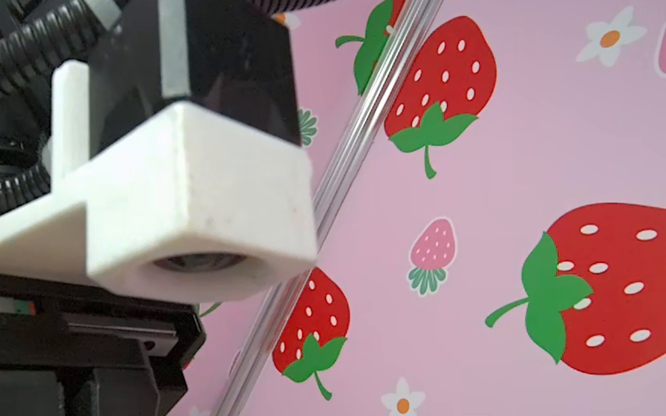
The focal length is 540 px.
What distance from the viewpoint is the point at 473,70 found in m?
0.83

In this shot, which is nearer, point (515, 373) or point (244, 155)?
point (244, 155)

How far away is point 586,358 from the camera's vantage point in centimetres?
60.1

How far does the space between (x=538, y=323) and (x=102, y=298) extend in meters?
0.58

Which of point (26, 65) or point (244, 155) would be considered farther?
point (26, 65)

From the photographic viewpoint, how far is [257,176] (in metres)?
0.09

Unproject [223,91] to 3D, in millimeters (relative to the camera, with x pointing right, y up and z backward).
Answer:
(-18, 17, -85)

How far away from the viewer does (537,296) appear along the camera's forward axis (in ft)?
2.16

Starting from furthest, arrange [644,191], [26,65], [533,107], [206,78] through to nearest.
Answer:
[533,107]
[644,191]
[26,65]
[206,78]

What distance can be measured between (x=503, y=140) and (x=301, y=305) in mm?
361

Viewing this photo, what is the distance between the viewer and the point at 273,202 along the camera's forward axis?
0.286ft

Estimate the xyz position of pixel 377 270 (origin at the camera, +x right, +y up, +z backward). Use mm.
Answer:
(55, -88, -817)

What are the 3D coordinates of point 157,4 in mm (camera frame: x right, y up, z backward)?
(-28, 30, -85)

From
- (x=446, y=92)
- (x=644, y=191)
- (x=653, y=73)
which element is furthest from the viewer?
(x=446, y=92)

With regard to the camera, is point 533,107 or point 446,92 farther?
point 446,92

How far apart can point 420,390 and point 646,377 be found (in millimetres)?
231

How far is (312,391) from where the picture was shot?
81.3cm

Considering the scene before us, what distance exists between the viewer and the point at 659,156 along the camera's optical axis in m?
0.64

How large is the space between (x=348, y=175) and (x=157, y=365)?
757 mm

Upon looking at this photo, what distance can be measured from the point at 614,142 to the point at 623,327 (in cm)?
18.8

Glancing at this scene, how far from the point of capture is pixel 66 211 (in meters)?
0.09

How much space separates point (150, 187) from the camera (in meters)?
0.08

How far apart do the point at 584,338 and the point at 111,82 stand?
23.86 inches
